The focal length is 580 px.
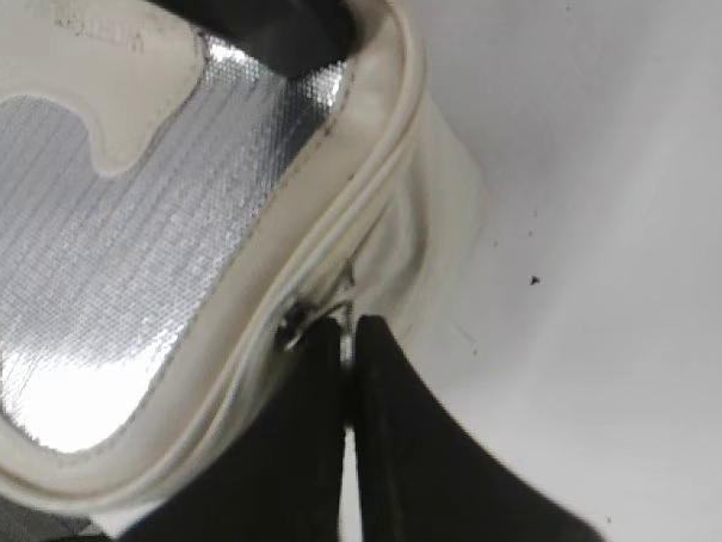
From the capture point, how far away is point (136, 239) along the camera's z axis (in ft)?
0.426

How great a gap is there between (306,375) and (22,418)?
7.5cm

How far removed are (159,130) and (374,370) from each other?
0.258ft

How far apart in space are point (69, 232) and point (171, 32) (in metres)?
0.052

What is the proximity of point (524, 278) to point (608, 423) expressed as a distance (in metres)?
0.060

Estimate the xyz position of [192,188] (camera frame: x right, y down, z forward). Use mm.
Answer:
(-37, -18, 129)

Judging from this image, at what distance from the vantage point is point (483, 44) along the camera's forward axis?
0.245 m

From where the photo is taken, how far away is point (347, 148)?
120mm

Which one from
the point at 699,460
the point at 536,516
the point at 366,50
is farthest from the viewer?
the point at 699,460

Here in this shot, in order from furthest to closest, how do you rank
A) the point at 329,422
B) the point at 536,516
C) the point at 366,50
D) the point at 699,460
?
the point at 699,460 > the point at 366,50 > the point at 329,422 > the point at 536,516

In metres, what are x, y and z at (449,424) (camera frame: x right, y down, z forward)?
(0.012, 0.021, 0.082)

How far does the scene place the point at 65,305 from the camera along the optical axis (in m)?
0.131

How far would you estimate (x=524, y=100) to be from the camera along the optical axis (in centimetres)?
23.8

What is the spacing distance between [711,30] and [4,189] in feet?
0.794

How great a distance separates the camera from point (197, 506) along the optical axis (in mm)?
64

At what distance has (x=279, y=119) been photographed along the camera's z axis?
0.413ft

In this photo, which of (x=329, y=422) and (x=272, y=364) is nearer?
(x=329, y=422)

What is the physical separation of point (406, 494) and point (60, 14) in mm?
144

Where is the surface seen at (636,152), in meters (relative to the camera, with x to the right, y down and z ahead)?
(0.105, -0.045, 0.223)

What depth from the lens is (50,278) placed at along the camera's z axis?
0.439 feet

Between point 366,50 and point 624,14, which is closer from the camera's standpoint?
point 366,50

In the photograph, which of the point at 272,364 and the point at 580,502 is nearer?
the point at 272,364

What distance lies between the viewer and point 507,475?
0.070 m
